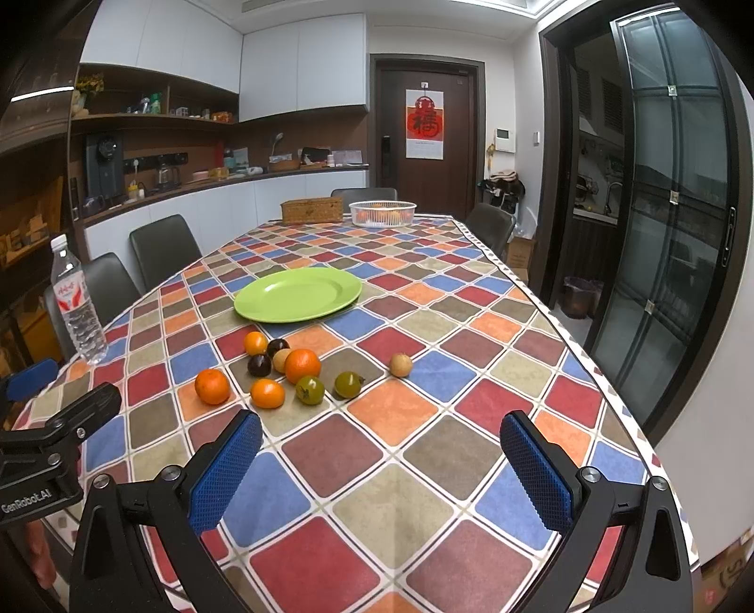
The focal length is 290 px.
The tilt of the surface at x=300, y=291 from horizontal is 2°.
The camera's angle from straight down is 63°.
